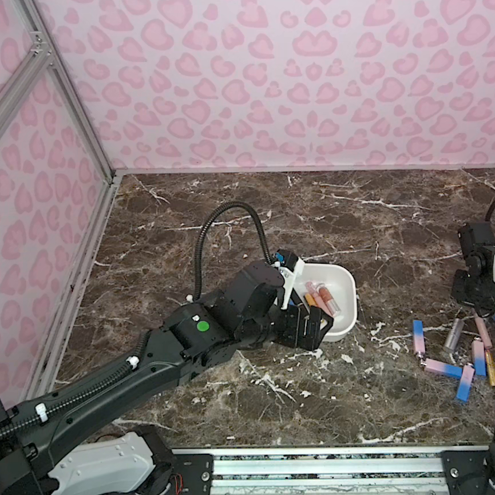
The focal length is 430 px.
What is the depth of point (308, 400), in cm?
84.0
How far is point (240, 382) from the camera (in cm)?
86.1
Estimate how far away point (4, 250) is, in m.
0.854
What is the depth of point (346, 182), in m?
1.206
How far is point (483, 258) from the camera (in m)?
0.728
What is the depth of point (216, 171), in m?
1.258
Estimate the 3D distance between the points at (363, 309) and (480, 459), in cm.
34.2
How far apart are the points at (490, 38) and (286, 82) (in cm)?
48.1
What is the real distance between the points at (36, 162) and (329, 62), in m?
0.711
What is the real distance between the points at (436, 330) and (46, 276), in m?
0.893
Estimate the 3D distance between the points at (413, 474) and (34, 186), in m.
0.965
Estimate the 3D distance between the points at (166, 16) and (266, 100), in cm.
30.7
